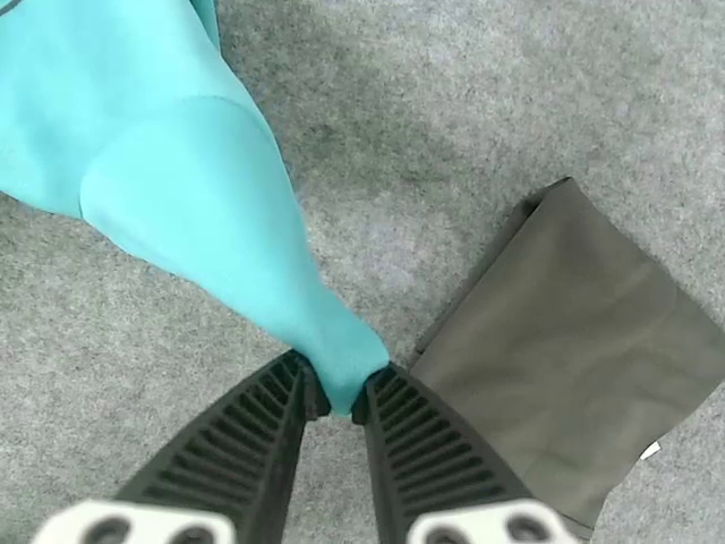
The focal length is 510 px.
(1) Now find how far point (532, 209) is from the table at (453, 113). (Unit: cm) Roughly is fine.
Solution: 7 cm or so.
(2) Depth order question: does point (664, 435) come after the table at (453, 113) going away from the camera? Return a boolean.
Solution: True
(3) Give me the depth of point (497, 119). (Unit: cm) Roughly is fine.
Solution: About 28 cm.
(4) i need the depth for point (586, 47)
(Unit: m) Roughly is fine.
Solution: It's about 0.29 m away.
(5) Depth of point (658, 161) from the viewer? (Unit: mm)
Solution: It's about 305 mm away.
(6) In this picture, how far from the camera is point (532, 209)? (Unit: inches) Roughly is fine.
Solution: The camera is 11 in from point (532, 209).
